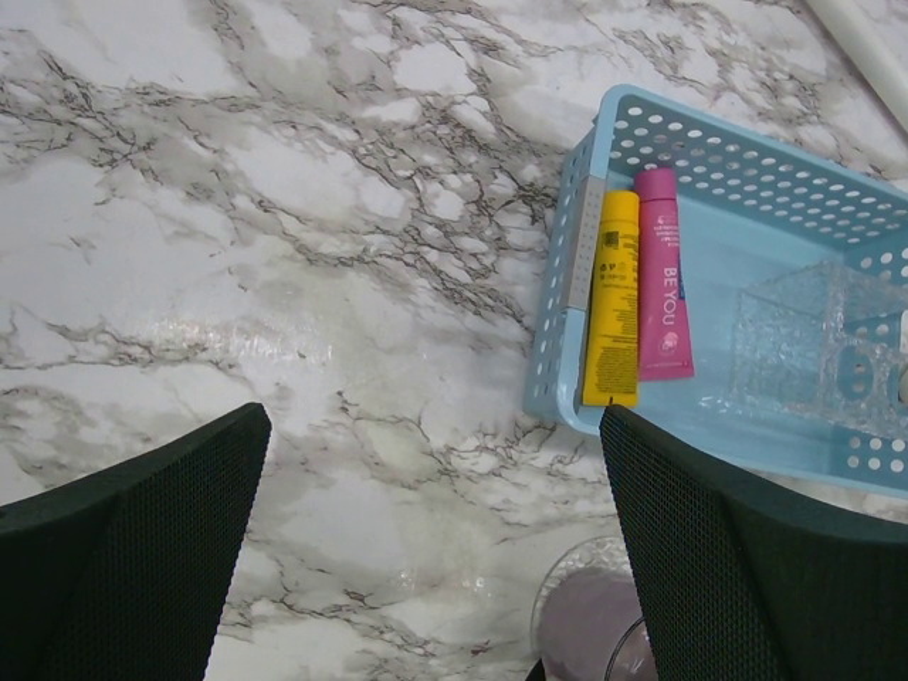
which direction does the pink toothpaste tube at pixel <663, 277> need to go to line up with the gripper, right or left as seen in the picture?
left
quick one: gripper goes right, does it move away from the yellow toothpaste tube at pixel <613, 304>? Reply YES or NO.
NO
